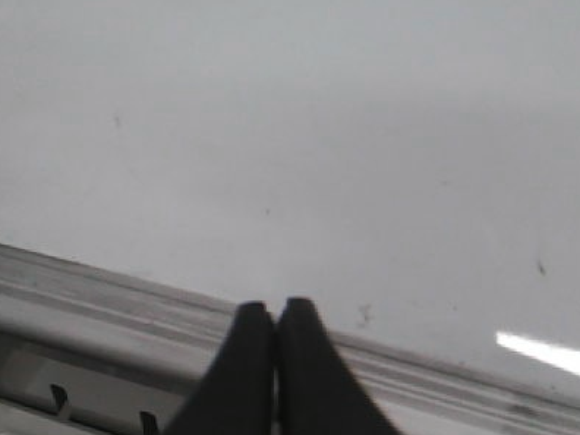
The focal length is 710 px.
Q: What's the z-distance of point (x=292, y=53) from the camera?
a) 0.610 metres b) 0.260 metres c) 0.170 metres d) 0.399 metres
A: c
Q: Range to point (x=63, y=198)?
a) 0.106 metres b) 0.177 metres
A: b
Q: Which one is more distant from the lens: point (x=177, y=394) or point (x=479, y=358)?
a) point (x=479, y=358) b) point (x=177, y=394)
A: b
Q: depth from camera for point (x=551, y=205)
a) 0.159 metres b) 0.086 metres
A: a
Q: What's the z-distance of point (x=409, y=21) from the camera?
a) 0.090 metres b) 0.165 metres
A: b
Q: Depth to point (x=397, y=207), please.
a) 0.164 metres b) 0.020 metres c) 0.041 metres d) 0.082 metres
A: a
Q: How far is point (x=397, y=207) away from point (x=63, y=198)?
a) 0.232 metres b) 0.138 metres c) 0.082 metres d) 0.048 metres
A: c
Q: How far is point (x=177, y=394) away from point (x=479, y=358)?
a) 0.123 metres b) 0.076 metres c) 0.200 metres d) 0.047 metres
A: b
